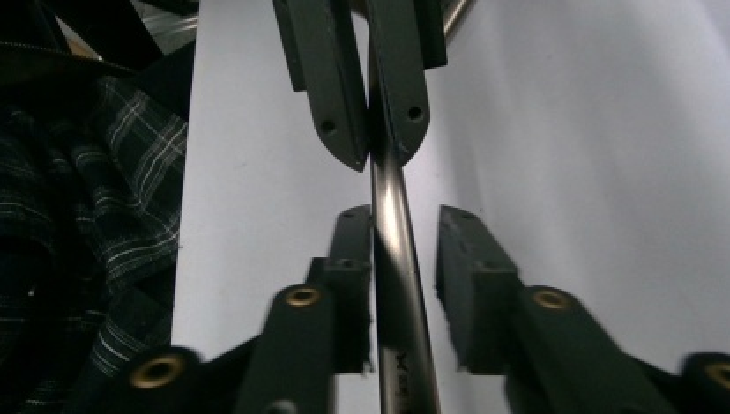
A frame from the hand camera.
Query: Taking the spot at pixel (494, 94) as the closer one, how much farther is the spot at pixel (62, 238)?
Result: 7.5 cm
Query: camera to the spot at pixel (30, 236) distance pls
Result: 19.4 cm
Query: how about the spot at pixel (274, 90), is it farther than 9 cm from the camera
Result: Yes
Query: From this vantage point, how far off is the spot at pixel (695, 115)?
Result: 13.4 cm
